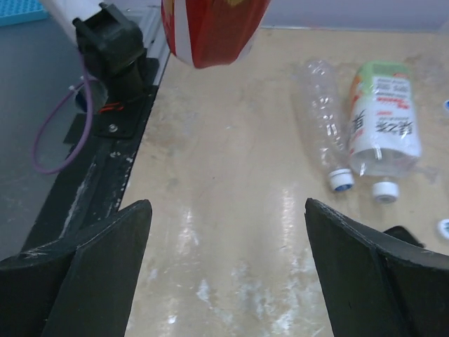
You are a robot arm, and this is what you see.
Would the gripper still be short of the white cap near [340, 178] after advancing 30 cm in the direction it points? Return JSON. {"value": false}
